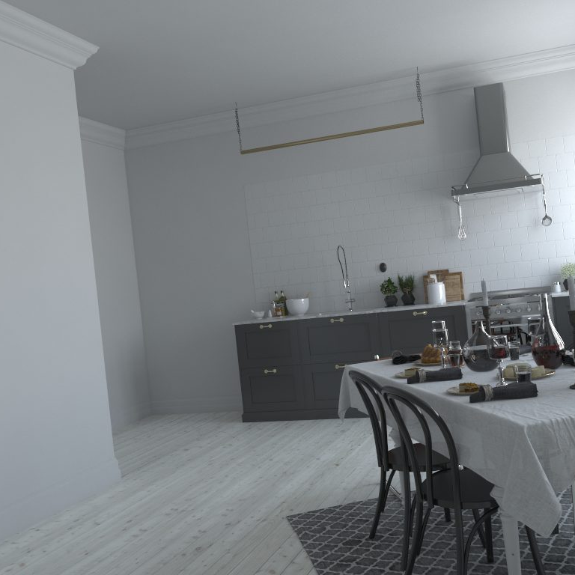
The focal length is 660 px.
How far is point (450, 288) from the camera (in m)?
6.812
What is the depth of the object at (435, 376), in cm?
305.7
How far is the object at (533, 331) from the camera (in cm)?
340.5
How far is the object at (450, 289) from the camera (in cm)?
677.4
